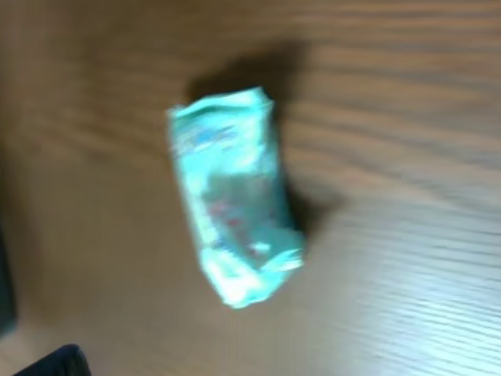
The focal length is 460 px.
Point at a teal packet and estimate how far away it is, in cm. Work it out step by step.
Position in the image: (247, 239)
Edge pixels: (214, 95), (261, 300)
Size in pixels = √((261 - 214)² + (300 - 95)²) = 210 px
Real size ≈ 10.8 cm
Distance = focal length × real size / size in pixels = 460 × 10.8 / 210 = 23.7 cm
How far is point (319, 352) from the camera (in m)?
0.276
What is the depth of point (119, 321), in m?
0.373
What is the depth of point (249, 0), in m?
0.235
